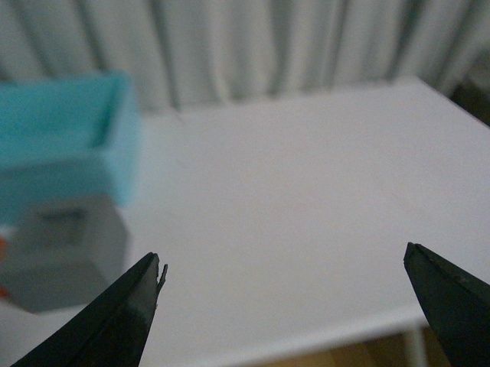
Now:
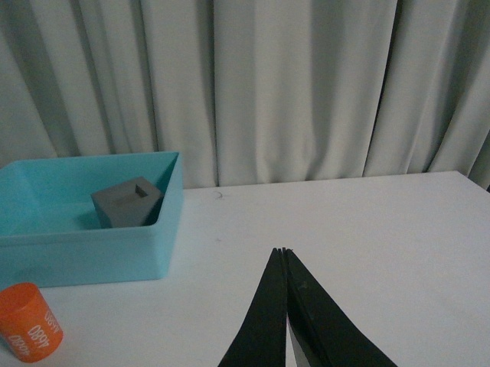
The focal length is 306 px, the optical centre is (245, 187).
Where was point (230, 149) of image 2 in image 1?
[184, 66]
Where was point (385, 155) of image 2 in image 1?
[348, 64]
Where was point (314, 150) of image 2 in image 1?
[275, 62]
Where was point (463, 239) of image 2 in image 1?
[419, 143]
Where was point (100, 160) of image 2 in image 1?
[37, 87]
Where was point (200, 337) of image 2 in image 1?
[171, 255]
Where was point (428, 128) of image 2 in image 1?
[391, 31]
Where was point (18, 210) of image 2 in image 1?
out of view
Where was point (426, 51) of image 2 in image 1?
out of view
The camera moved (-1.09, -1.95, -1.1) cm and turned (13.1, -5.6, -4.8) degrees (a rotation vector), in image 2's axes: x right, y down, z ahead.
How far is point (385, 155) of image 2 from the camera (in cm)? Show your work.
In image 1: (348, 64)
Lens distortion: small
Corrected for the turn = (348, 64) rotated by (-13.1, 5.6, 4.8) degrees = (382, 146)
Shift in y = 146 − 155 = -9 px, too small to triangulate
Depth ≈ 64.9 cm
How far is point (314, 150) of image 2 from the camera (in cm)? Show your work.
In image 1: (275, 62)
Lens distortion: small
Corrected for the turn = (275, 62) rotated by (-13.1, 5.6, 4.8) degrees = (310, 141)
Shift in y = 141 − 150 = -9 px, too small to triangulate
Depth ≈ 64.7 cm
